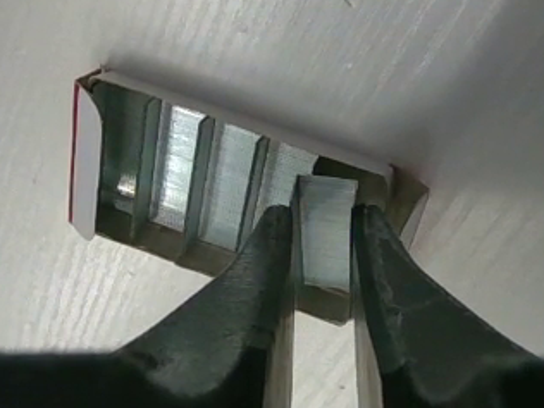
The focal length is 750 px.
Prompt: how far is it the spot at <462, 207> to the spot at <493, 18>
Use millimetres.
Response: 41

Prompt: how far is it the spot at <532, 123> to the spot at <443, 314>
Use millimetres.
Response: 63

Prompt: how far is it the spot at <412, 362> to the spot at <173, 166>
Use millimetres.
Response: 103

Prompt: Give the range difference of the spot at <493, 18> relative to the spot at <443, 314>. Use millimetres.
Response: 40

